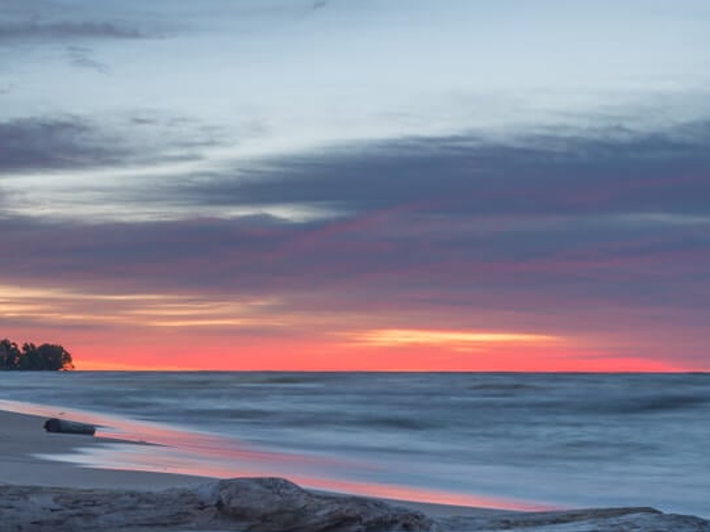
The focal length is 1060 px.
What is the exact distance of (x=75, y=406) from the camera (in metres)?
29.4

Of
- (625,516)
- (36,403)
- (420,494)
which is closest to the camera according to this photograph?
(625,516)

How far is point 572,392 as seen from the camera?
50.2 metres

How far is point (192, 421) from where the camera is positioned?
2435cm

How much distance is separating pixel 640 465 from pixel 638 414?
15013 millimetres

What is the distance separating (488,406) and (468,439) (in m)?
14.9

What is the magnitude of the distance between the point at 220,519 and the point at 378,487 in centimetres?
644

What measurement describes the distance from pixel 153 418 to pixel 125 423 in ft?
11.2

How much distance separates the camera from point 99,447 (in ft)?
44.5

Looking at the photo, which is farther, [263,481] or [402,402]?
[402,402]

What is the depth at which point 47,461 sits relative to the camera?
10.4 meters

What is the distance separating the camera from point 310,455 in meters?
15.1

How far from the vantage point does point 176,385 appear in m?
66.8

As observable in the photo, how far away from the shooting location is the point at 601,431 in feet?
73.7

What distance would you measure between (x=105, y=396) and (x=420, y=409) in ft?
49.2

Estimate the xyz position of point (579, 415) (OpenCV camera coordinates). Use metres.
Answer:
(6.13, 4.11, 28.63)

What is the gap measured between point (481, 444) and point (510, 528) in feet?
49.5

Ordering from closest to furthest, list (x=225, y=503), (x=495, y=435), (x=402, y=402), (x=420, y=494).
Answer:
1. (x=225, y=503)
2. (x=420, y=494)
3. (x=495, y=435)
4. (x=402, y=402)

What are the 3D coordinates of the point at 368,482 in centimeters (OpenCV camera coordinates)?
(15, 228, 1106)

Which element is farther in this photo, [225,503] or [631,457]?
[631,457]

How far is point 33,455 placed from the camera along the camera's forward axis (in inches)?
443

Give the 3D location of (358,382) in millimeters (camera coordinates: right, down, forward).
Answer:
(251, 8445, 76199)

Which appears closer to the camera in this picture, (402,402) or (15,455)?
(15,455)
